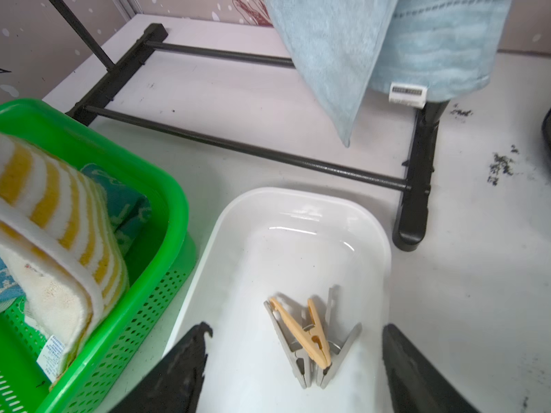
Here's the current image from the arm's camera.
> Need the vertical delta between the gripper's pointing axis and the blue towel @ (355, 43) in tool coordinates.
up 0.112 m
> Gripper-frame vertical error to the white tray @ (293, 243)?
down 0.072 m
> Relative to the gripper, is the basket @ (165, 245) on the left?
yes
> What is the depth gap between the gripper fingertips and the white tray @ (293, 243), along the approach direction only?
approx. 0.163 m
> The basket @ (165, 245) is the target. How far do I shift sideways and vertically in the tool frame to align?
left 0.105 m and down 0.025 m
